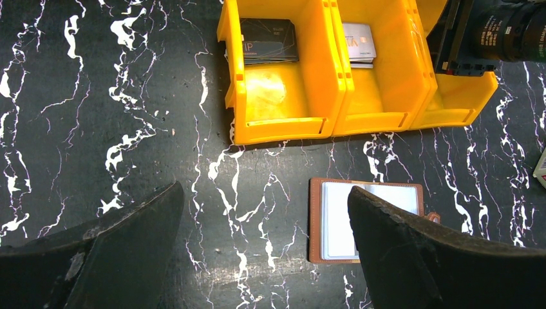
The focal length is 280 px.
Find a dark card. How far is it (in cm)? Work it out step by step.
Position in the image: (267, 40)
Endpoints: (268, 19), (271, 62)
Size in the image = sqrt((271 - 268)^2 + (62 - 19)^2) = 43 px
Physical size ≈ 5.9 cm
Distance from the camera = focal length * physical size / size in the image = 280 * 5.9 / 43 = 38.4 cm
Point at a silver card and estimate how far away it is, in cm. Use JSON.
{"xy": [358, 40], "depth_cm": 39.8}
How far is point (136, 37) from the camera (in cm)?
32.5
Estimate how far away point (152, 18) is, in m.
0.34
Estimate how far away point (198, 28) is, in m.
0.35
